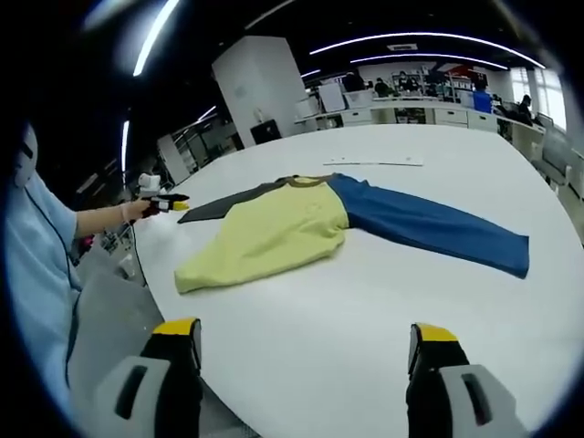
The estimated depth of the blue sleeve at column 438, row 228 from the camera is 210 mm.
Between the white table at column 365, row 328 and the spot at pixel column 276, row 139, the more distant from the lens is the spot at pixel column 276, row 139.
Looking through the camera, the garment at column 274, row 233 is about 310 mm away.
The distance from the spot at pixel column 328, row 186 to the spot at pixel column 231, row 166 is 858 mm.
